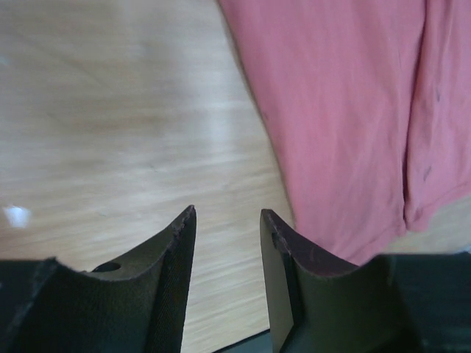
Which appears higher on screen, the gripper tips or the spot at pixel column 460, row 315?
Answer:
The gripper tips
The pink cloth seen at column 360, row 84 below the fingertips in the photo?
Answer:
No
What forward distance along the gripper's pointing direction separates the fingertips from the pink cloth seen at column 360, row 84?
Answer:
About 0.128 m
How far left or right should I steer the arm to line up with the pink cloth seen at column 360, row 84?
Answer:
Right by 0.107 m
